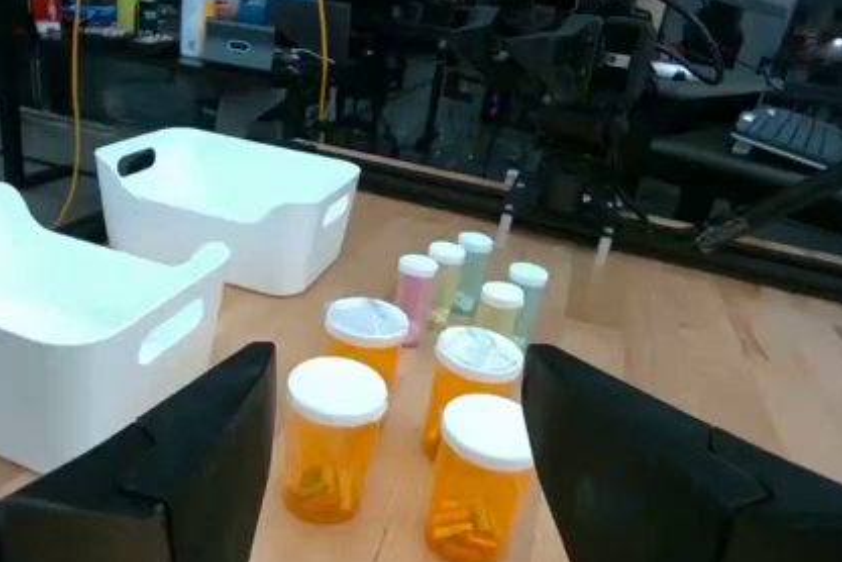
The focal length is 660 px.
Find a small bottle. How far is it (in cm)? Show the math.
Position in the image: (418, 267)
Opposite edges: (409, 346), (419, 256)
Apparent size = √((419 − 409)² + (346 − 256)²) = 91 px
Real size ≈ 6.7 cm
Depth = focal length × real size / apparent size = 660 × 6.7 / 91 = 48.6 cm
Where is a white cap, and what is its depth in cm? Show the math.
Position in the image: (338, 389)
Opposite edges: (289, 391), (386, 391)
Apparent size = 386 − 289 = 97 px
Real size ≈ 4.5 cm
Depth = focal length × real size / apparent size = 660 × 4.5 / 97 = 30.6 cm
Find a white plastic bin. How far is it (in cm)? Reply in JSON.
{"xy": [15, 332], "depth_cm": 28.2}
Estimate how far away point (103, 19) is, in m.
2.56
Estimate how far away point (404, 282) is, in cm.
45.4
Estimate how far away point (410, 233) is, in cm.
68.7
